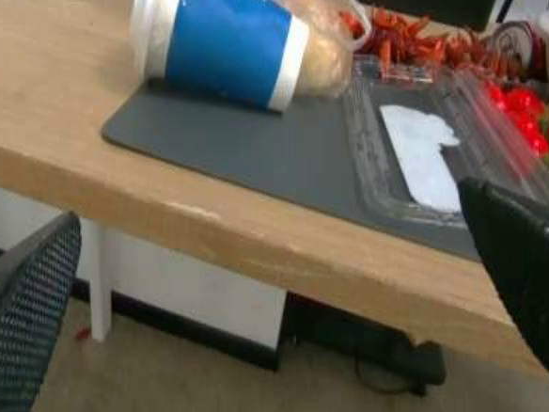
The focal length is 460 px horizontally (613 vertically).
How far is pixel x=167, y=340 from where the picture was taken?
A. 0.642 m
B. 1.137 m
B
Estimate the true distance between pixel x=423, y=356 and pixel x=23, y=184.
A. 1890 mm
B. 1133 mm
B
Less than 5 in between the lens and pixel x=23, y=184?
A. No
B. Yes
A
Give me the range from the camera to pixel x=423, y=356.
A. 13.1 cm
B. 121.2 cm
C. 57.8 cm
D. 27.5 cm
B
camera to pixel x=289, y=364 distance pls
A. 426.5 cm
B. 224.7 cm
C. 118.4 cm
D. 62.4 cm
C
